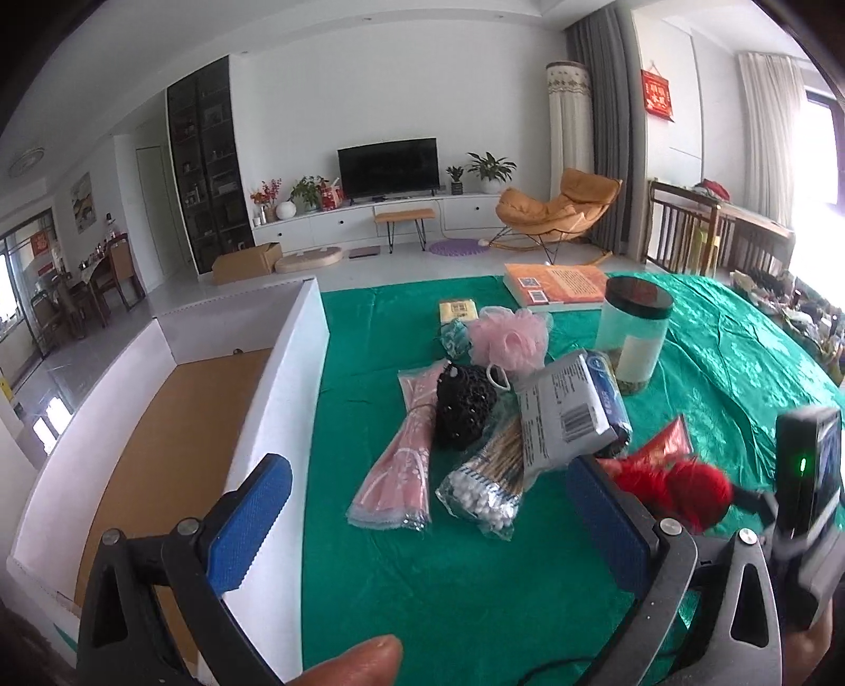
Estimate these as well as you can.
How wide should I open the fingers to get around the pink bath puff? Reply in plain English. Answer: Best guess: 92 millimeters.
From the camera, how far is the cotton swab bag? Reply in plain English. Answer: I'd say 242 millimeters.
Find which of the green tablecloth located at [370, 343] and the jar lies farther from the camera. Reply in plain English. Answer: The green tablecloth, I'd say.
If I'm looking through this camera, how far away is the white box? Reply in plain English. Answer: The camera is 258 millimeters from the white box.
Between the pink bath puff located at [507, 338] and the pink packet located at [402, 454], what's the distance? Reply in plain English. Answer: Estimated: 164 millimeters.
